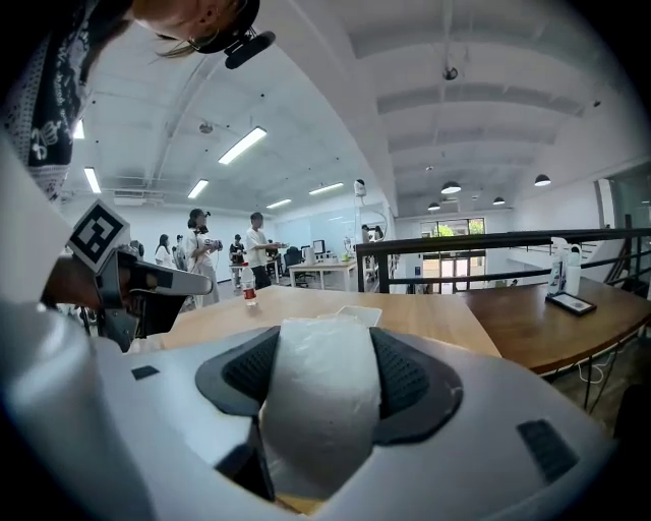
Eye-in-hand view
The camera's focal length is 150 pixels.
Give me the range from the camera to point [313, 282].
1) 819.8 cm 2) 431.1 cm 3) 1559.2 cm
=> 2
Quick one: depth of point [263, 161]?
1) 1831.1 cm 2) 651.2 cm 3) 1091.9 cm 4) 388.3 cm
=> 4
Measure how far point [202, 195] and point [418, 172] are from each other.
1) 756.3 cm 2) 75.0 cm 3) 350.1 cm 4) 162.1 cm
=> 1
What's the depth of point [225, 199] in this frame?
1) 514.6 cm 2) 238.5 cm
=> 1
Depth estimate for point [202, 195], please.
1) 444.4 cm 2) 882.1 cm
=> 1
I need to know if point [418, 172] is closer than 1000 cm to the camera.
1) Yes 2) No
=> 1
